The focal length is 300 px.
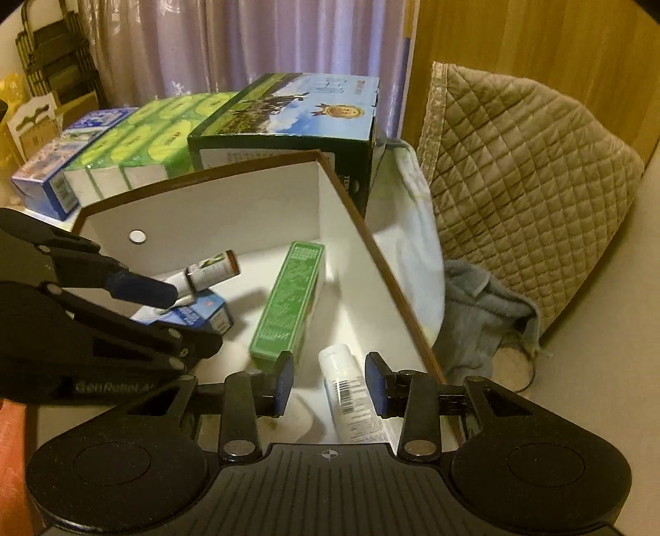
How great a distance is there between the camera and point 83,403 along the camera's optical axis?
0.235 feet

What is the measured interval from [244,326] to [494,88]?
441 mm

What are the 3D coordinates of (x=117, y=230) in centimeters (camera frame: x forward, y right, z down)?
(25.5, -21.3, -5.6)

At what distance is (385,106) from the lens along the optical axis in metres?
1.13

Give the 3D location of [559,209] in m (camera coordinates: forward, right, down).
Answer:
(0.402, 0.387, -0.128)

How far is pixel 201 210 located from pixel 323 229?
0.13 m

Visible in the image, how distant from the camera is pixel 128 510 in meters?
0.03

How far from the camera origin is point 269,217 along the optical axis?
30.8cm

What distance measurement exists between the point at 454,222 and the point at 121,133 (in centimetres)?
58.1

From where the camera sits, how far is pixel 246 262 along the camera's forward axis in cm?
33.1

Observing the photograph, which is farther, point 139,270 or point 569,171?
point 569,171

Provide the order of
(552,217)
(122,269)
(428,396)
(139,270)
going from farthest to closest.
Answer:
(552,217) > (139,270) > (122,269) > (428,396)

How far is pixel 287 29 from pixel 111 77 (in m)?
1.15

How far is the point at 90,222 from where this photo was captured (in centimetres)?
23.3

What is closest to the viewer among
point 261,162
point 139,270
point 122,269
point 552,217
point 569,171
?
point 122,269

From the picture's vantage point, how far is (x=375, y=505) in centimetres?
4.2

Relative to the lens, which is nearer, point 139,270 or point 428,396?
point 428,396

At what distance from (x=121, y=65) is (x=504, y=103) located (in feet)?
6.21

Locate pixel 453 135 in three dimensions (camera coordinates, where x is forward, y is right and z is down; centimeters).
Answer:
(38.4, 18.2, -21.9)

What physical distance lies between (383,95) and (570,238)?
1.02 m

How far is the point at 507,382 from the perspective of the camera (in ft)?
1.86

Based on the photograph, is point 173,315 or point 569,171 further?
point 569,171

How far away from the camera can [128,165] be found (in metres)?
0.32
